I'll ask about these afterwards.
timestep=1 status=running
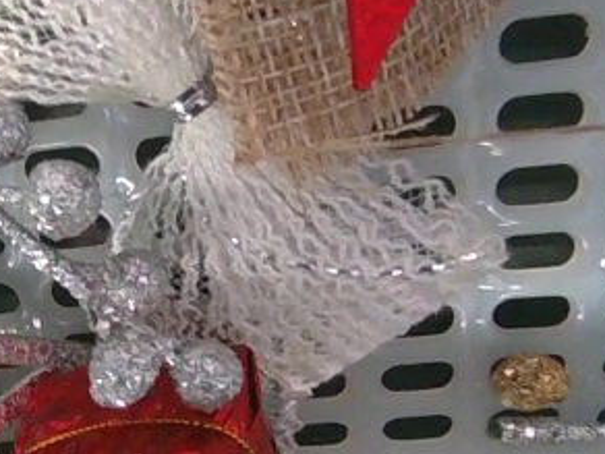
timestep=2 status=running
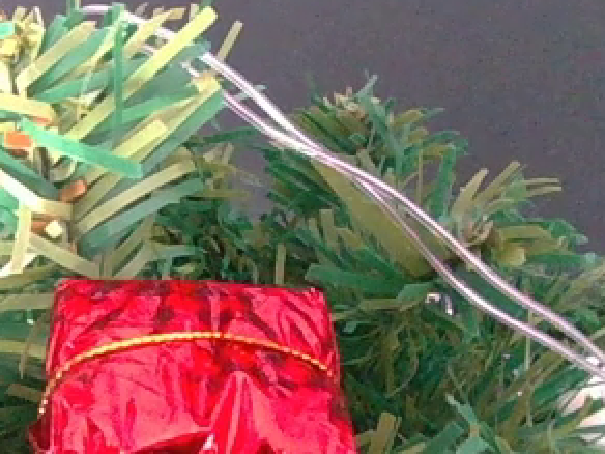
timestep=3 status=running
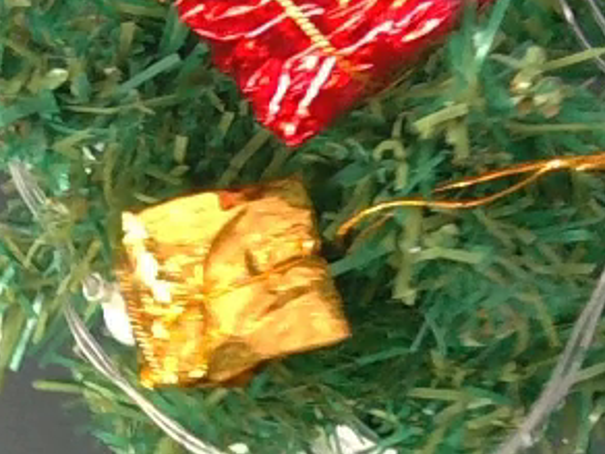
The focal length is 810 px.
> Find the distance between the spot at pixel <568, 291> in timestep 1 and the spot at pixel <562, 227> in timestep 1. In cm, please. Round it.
1 centimeter.
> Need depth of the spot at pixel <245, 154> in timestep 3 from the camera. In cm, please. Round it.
15 centimeters.
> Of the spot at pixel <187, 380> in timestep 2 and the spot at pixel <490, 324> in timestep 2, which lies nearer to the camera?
The spot at pixel <187, 380> in timestep 2.
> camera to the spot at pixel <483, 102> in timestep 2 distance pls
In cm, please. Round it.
34 centimeters.
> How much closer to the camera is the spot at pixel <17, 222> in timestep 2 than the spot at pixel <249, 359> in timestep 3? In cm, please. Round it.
3 centimeters.
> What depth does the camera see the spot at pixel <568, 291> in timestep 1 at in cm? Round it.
13 centimeters.
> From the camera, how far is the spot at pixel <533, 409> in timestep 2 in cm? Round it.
14 centimeters.
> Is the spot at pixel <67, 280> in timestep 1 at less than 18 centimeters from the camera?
Yes.
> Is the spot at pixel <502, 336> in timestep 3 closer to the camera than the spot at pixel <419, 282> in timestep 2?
No.
